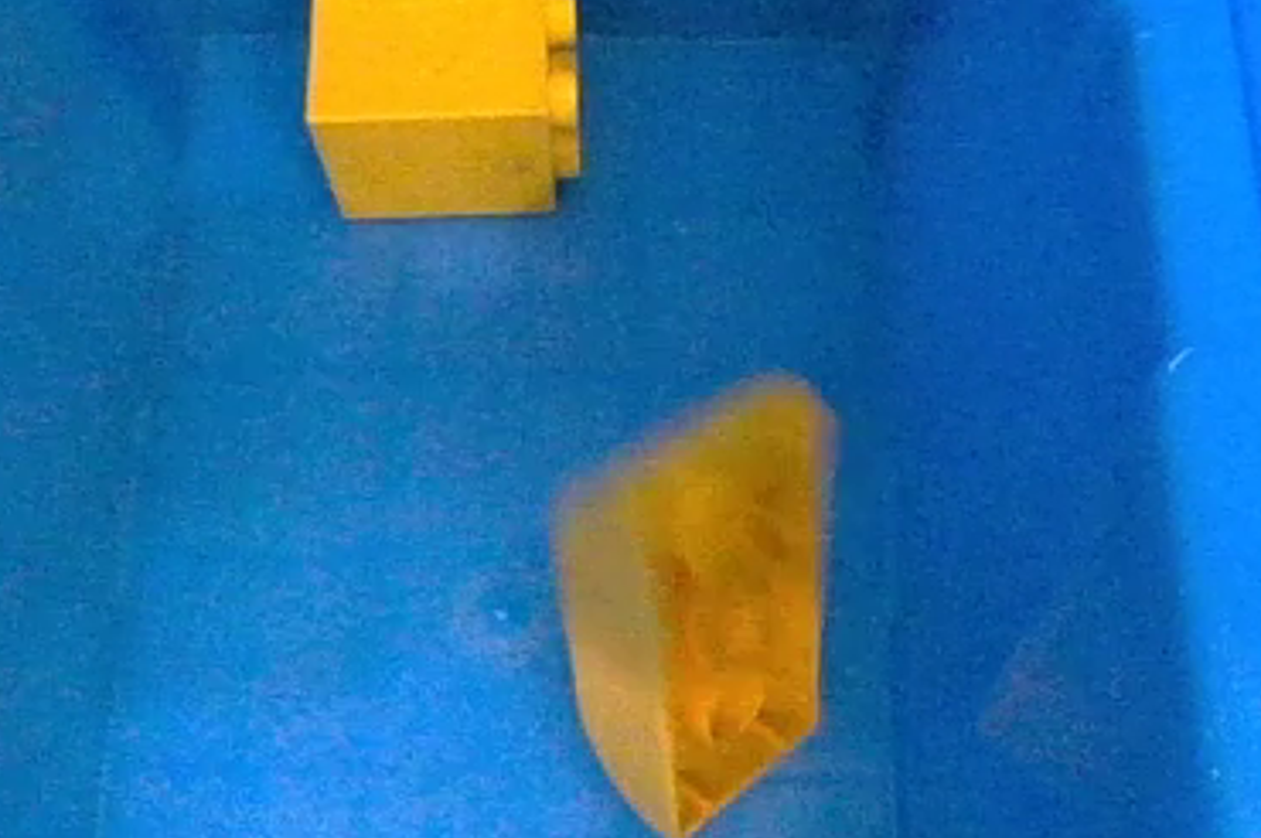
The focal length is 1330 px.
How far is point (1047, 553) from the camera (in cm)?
14.0
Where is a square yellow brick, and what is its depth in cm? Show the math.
Pixel: (437, 76)
Edge pixels: (307, 90), (576, 80)
Size in the image = √((576 − 307)² + (90 − 80)²) = 269 px
Real size ≈ 4.3 cm
Depth = focal length × real size / size in the image = 1330 × 4.3 / 269 = 21.3 cm
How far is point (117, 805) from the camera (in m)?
0.206
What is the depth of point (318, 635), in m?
0.215
